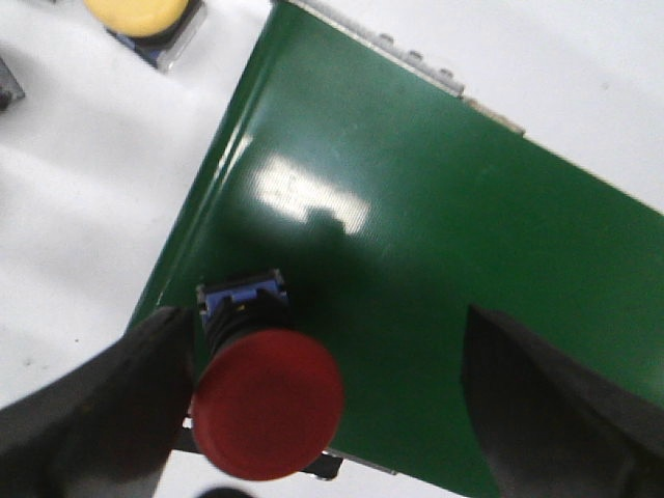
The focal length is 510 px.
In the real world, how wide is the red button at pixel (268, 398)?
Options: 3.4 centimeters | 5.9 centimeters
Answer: 3.4 centimeters
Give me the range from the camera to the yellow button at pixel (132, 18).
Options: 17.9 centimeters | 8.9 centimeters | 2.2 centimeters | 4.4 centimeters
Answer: 17.9 centimeters
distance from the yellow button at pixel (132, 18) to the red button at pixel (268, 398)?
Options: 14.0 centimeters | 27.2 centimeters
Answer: 14.0 centimeters
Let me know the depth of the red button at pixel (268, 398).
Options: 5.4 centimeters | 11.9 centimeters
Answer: 11.9 centimeters
